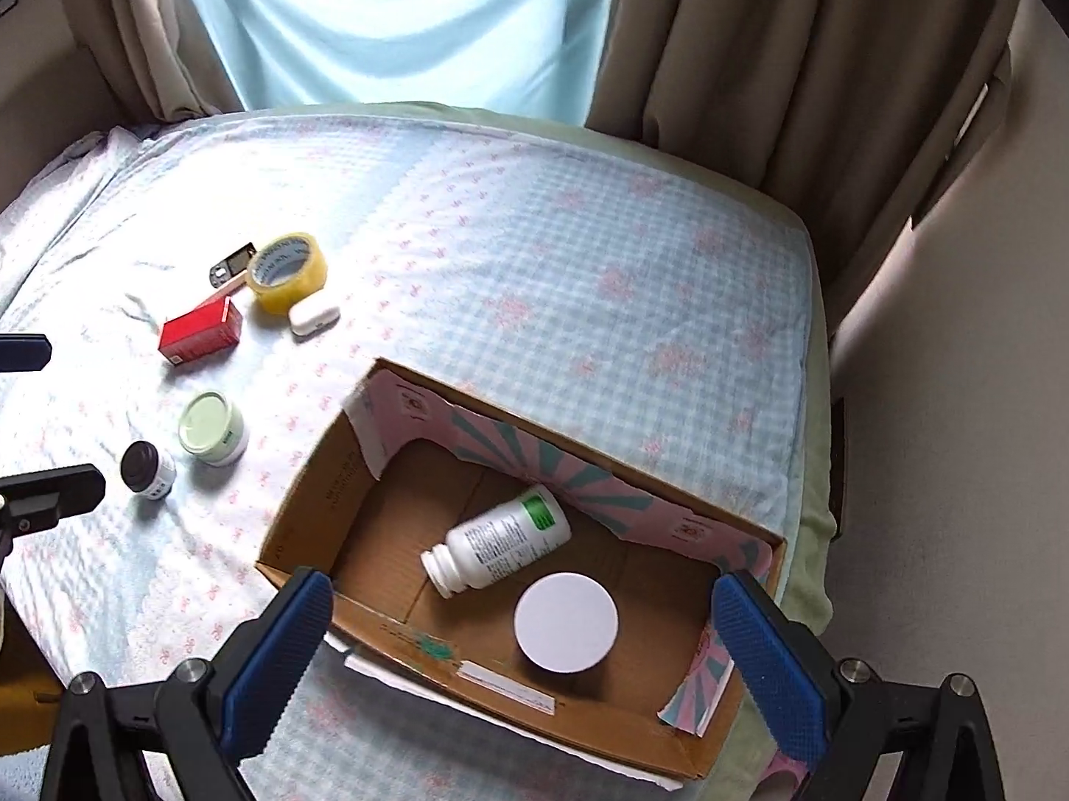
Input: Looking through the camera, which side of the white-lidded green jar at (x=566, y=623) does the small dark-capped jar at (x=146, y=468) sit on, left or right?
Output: left
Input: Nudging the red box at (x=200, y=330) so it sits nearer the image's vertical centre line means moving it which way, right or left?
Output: right
